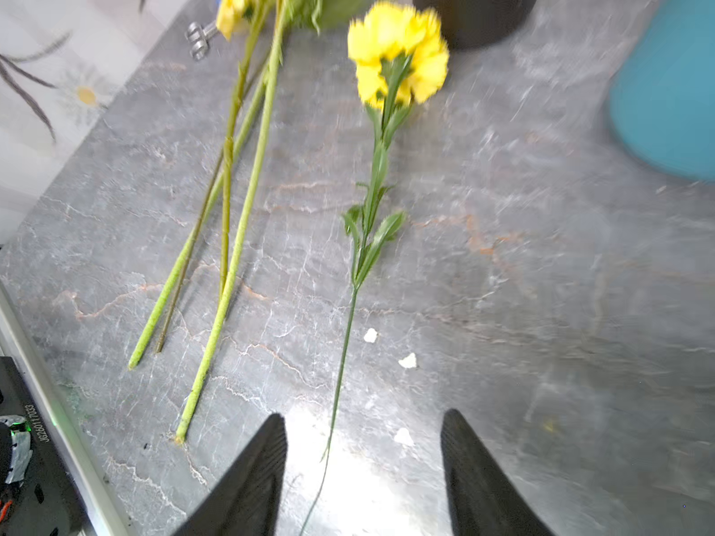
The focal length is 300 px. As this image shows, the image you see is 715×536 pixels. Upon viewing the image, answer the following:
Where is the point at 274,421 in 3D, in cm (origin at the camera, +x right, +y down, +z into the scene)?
(-2.4, 4.2, 8.9)

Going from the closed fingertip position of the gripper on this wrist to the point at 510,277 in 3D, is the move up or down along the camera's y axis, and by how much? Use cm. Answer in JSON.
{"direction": "up", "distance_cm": 4.3}

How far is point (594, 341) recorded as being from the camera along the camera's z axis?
0.560ft

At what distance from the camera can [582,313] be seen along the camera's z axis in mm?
176

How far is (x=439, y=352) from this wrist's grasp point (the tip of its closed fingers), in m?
0.111

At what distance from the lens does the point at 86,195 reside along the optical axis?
367 millimetres

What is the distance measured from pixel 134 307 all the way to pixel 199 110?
0.696ft

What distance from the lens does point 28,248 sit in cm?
37.5

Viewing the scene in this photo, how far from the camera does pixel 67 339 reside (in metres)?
0.307

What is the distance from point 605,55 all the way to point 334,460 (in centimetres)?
32.3

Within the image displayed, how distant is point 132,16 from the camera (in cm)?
43.3

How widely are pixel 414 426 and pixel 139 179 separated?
1.220 feet

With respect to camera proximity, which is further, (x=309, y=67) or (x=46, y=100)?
(x=46, y=100)

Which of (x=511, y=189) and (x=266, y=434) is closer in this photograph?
(x=266, y=434)

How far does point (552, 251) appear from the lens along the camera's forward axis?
190 millimetres

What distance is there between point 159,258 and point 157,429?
14.4cm

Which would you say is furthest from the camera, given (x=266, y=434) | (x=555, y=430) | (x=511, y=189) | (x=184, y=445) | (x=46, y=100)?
(x=46, y=100)

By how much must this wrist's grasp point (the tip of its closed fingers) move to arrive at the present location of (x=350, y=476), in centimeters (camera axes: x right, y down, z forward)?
(-0.5, 7.2, 9.4)

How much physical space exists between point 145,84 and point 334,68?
0.912 ft

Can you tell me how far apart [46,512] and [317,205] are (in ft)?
1.015

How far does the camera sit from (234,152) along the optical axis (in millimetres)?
297

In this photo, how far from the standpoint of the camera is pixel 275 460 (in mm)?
89

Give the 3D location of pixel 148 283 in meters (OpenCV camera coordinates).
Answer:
(-0.202, 0.014, 0.292)

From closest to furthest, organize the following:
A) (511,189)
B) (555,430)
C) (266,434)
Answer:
(266,434) < (555,430) < (511,189)

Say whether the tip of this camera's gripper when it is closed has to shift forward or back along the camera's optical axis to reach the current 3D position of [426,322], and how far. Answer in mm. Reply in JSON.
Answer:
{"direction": "forward", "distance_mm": 105}

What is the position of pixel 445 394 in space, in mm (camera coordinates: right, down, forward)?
(54, 72, 187)

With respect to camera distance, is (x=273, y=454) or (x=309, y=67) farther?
(x=309, y=67)
